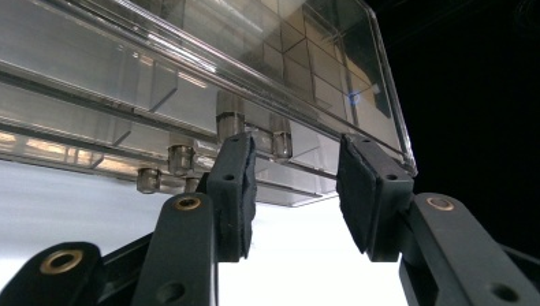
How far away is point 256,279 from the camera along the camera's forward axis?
0.199 m

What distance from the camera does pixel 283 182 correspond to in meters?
0.178

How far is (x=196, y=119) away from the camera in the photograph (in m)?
0.101

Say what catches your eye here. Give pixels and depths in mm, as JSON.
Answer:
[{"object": "small drawer knob", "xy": [282, 142], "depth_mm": 107}]

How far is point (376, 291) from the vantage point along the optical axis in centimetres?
30.1

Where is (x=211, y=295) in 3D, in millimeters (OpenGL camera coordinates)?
(-9, -22, -46)

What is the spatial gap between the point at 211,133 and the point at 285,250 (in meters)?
0.146

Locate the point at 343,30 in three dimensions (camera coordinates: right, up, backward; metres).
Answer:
(0.057, 0.095, -0.229)

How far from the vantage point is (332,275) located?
259 millimetres

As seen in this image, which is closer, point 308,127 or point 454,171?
point 308,127

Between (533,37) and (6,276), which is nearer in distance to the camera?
(6,276)

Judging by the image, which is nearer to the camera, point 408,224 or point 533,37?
point 408,224

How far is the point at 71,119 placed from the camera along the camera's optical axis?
104 mm

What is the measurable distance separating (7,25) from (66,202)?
92 mm

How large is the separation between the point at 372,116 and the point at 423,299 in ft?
0.490

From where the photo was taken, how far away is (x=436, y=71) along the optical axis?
1.058m

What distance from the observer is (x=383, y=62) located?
0.205 m

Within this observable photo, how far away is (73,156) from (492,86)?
116.3cm
